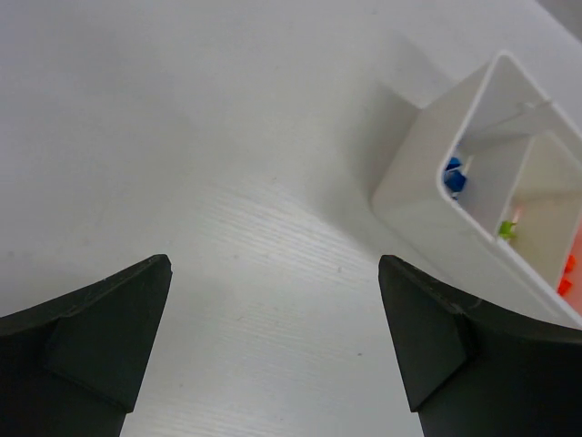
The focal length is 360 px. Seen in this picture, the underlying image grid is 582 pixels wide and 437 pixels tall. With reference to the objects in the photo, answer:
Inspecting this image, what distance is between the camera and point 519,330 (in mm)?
69

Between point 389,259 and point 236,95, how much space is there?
7.69 inches

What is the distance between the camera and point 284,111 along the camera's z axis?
11.49 inches

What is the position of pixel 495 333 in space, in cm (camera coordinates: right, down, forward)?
(4.0, 2.2, 7.0)

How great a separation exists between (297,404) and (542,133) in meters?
0.307

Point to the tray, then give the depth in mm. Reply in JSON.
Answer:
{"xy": [427, 218], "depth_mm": 266}

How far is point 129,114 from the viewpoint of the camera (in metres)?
0.244

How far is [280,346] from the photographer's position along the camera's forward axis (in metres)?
0.271

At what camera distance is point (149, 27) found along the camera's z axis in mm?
255

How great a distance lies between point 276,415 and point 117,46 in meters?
0.289

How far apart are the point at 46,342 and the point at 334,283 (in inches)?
9.35

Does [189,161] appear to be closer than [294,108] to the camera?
Yes

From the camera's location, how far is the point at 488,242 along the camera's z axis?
24.5 centimetres

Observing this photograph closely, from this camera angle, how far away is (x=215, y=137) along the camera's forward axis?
10.49 inches

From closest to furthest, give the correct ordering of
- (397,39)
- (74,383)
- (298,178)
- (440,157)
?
(74,383) < (440,157) < (298,178) < (397,39)

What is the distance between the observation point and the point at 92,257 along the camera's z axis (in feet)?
0.742

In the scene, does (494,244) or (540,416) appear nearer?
(540,416)

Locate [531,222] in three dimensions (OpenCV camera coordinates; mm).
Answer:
(246, -1, 364)
